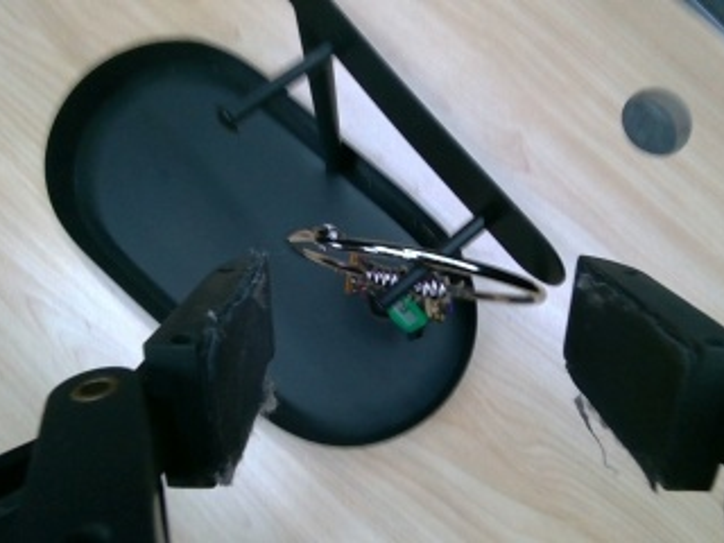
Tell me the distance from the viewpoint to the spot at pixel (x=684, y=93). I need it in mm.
roughly 343 mm

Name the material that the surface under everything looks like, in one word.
Wood

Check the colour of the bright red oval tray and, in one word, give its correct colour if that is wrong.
Black

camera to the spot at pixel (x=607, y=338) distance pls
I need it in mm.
roughly 84 mm

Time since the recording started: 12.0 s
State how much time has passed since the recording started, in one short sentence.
12.0 s have passed since the recording started.

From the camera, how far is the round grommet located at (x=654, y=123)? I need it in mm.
roughly 341 mm

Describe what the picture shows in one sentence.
A shiny metal hoop with small decorations, one of them green, hangs on a dark stand with an oval tray, seen between two dark gripper fingers over a pale wood-grain surface.

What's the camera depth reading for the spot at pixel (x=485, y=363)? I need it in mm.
roughly 317 mm

